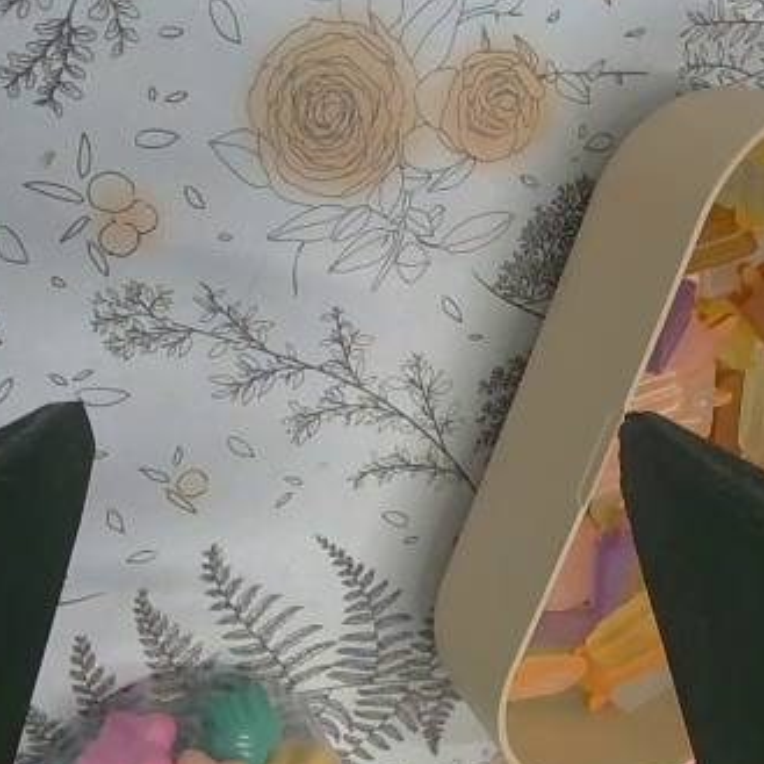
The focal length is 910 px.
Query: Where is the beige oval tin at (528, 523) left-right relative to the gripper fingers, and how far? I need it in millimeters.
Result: right: 42 mm
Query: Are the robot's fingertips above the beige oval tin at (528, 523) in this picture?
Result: yes
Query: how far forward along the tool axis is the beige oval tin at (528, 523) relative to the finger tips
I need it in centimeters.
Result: about 2.3 cm
